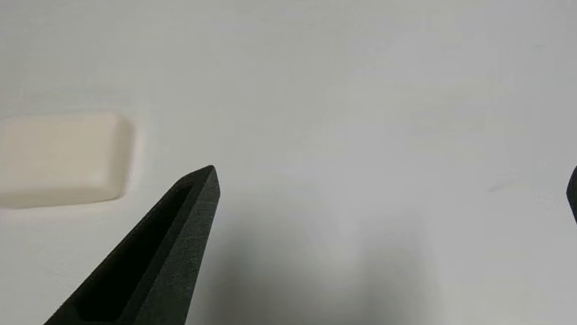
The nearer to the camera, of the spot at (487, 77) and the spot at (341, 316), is the spot at (341, 316).
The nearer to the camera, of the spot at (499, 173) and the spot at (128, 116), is the spot at (499, 173).
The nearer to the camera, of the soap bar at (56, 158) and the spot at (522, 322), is the spot at (522, 322).
